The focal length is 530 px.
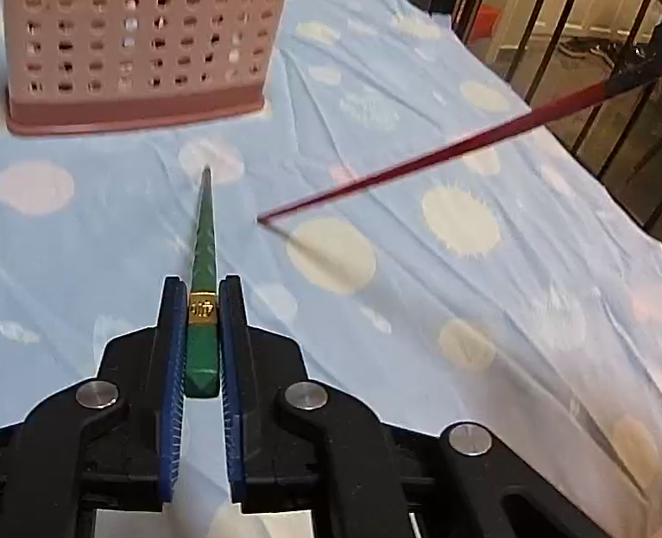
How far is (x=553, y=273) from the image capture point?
0.35 m

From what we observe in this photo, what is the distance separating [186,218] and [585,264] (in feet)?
0.94

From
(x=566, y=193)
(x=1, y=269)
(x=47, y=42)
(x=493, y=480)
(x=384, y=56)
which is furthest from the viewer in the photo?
(x=384, y=56)

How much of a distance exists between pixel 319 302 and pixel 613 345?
0.21 meters

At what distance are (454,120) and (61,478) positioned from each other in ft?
1.44

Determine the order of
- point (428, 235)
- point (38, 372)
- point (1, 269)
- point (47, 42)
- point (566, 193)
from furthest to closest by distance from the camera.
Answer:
point (566, 193) > point (428, 235) > point (47, 42) > point (1, 269) > point (38, 372)

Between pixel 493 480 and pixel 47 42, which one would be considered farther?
pixel 47 42

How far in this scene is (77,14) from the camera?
0.798 ft

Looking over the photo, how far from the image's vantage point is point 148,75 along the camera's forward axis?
0.978 feet

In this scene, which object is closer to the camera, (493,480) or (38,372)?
(493,480)

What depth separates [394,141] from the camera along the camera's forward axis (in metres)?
0.40

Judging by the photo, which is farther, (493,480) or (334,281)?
(334,281)

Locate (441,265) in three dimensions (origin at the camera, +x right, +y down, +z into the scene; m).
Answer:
(0.068, 0.000, 0.325)

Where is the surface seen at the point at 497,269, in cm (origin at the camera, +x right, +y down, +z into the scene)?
(11.0, 0.4, 33.9)

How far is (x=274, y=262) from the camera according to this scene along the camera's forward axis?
28.7 cm

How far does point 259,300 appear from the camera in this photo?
0.878ft

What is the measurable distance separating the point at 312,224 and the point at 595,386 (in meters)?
0.21

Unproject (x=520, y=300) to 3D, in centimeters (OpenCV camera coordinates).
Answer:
(12.1, 2.4, 32.5)

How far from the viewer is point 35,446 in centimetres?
6.6

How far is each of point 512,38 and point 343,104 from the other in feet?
7.96

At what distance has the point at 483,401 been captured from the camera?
10.60 inches

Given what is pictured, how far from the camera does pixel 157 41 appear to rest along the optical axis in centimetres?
28.7
